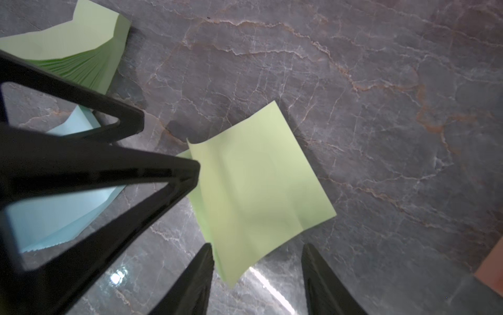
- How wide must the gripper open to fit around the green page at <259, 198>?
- Something like 91mm.
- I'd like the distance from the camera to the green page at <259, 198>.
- I'd say 126mm.
